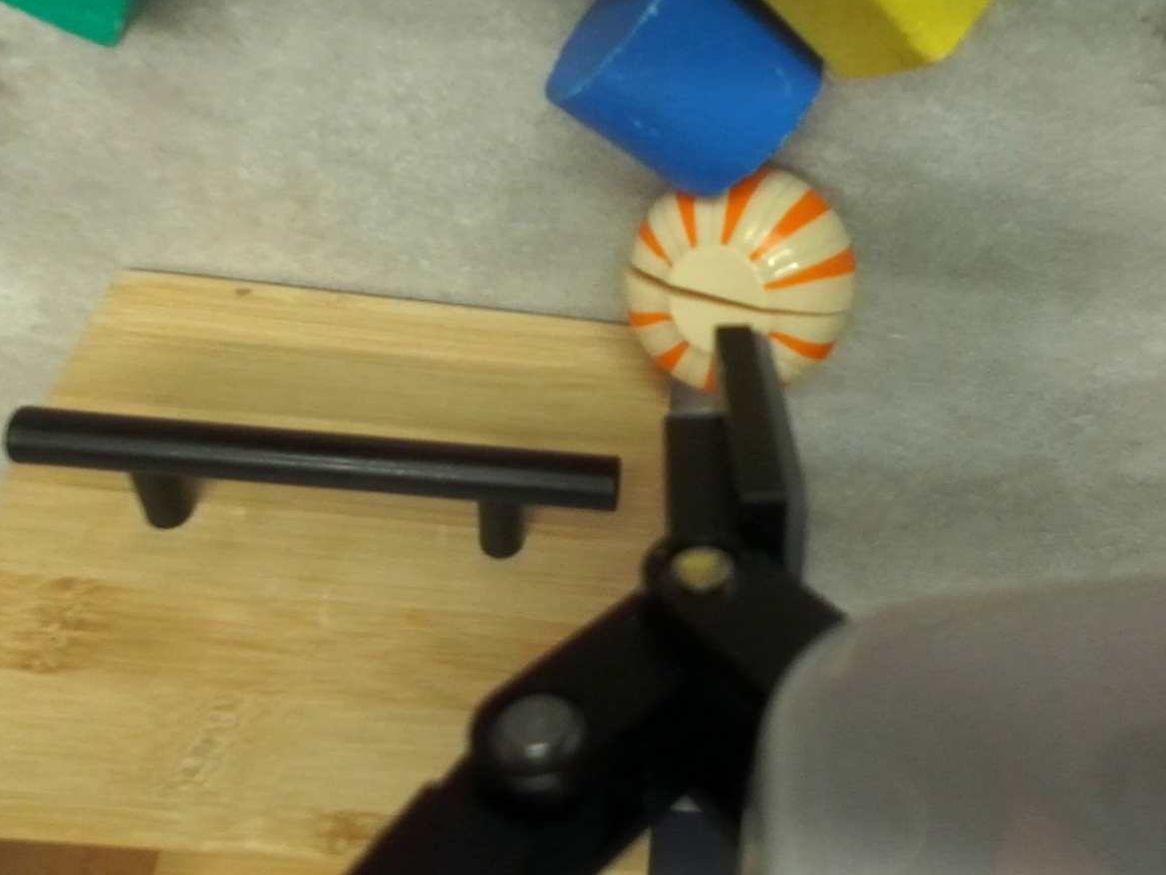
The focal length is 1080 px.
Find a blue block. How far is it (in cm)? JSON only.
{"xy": [684, 66], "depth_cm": 20.7}
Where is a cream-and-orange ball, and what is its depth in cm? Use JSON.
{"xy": [767, 252], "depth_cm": 23.7}
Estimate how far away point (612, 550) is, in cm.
25.4
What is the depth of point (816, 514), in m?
0.387
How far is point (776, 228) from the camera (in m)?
0.237
